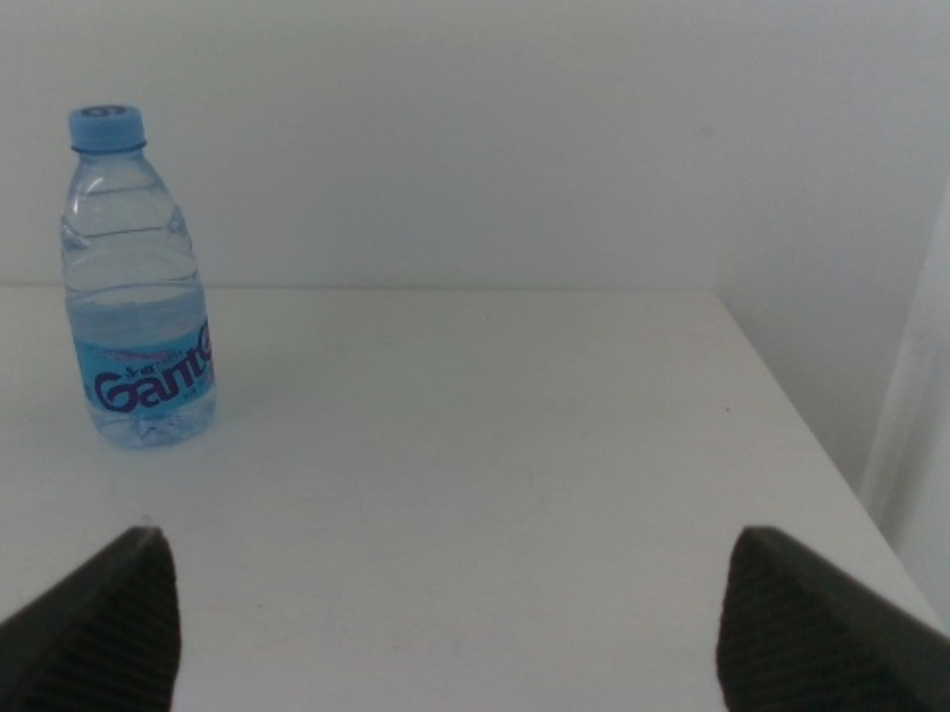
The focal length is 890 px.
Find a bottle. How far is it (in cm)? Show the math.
Pixel: (129, 264)
Opposite edges: (112, 106), (153, 446)
Size in pixels = √((153 - 112)² + (446 - 106)²) = 342 px
Physical size ≈ 16.6 cm
Distance = focal length × physical size / size in pixels = 890 × 16.6 / 342 = 43.2 cm
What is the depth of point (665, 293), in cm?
64.9
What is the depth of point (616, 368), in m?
0.545
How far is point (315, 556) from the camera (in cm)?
38.6
